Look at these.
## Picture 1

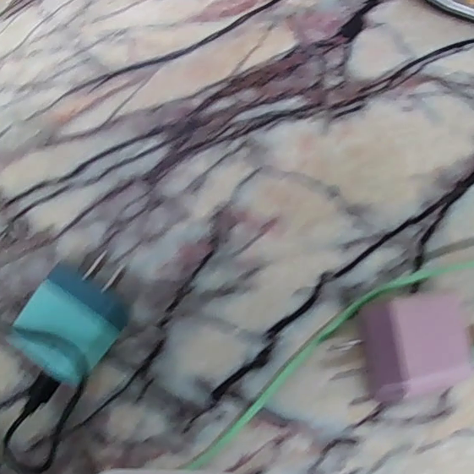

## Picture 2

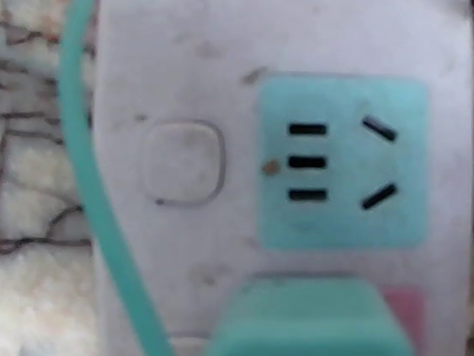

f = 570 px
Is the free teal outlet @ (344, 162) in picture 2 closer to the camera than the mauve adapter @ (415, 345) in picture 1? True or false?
True.

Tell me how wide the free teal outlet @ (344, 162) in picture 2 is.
3.3cm.

